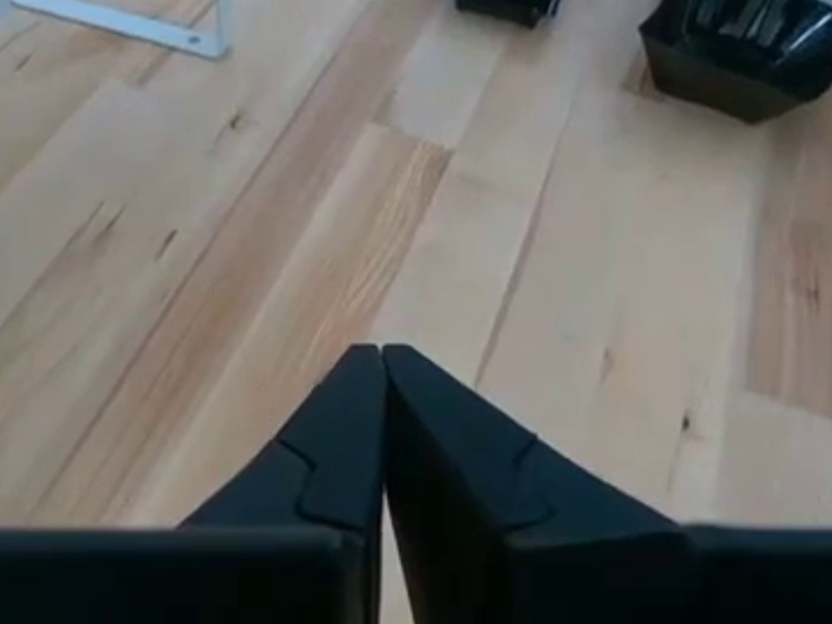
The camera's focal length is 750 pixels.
Say whether the small black dish located at 743,37 is left of the gripper. Write 1 for yes and 0 for no.
0
the depth at the small black dish located at 743,37? Use inches. Just the number.
15.2
